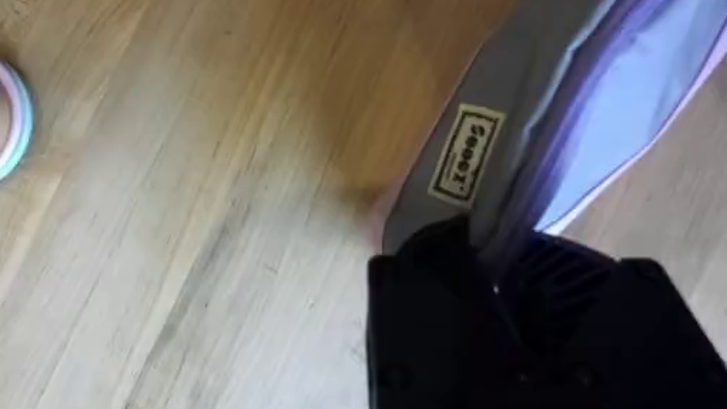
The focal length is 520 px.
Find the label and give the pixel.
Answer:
[466, 160]

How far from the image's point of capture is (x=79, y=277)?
0.939 feet

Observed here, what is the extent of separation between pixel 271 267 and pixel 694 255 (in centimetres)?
20.7

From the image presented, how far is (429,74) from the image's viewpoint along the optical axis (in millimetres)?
269

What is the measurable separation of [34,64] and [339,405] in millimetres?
257

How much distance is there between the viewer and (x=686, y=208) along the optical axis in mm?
250

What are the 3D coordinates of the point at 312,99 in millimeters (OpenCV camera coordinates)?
(-27, -56, 276)

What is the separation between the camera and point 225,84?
282mm

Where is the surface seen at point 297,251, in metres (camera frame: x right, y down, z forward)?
(-0.035, 0.025, 0.272)

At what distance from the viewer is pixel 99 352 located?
282 millimetres

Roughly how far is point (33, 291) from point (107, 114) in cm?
10.8

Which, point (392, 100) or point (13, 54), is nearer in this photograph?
point (392, 100)

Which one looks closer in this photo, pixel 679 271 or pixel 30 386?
pixel 679 271

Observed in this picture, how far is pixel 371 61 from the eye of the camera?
0.273m

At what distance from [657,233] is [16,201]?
0.342m

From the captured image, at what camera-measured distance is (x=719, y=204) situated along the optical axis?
0.249m

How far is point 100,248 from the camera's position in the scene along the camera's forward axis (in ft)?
0.937

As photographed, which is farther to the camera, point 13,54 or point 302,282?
point 13,54
